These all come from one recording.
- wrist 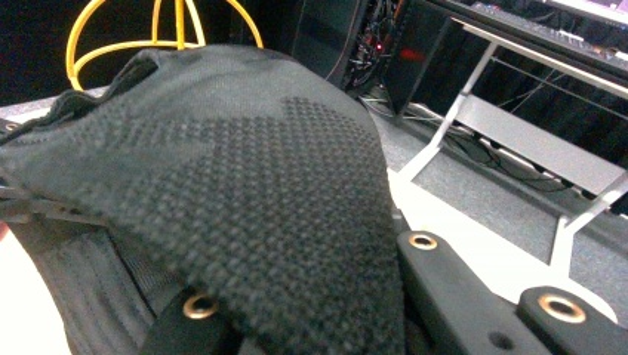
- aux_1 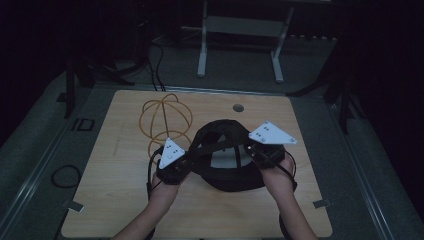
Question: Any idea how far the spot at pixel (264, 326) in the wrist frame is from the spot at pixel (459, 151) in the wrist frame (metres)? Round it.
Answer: 2.1

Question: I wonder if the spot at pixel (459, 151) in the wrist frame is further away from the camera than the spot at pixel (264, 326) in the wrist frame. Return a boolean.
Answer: True

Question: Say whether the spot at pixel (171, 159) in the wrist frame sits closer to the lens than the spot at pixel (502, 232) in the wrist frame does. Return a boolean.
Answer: True

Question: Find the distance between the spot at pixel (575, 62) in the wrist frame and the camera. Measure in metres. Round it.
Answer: 0.8

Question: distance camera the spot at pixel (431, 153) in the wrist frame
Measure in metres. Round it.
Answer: 1.8

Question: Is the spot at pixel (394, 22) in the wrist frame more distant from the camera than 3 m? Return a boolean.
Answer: False

